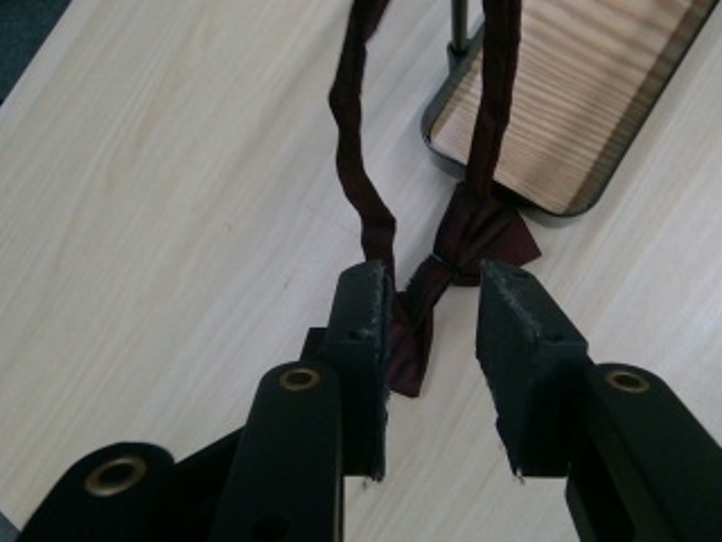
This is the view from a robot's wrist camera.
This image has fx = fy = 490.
**Question:** Which one is more in the foreground, the spot at pixel (21, 186) or the spot at pixel (441, 488)?
**Answer:** spot at pixel (441, 488)

**Question:** Taking depth into account, what's the distance between the spot at pixel (441, 488) and the spot at pixel (619, 217)? Use mm. Number only.
**Answer:** 174

**Question:** What is the distance between the camera and the spot at pixel (619, 217)? Use mm. Number only.
**Answer:** 254

**Question:** the depth at the spot at pixel (445, 84)? Use mm. Number only.
**Answer:** 260

**Question:** From this vantage point, how far off is the spot at pixel (238, 111)? Use mm. Number only.
**Answer:** 315

**Question:** Can you tell how far the spot at pixel (553, 432) is from the camera? Use mm. Number only.
**Answer:** 78

**Question:** How far away does the spot at pixel (682, 30) sit from the point where this was shot? Use mm. Number only.
**Answer:** 249

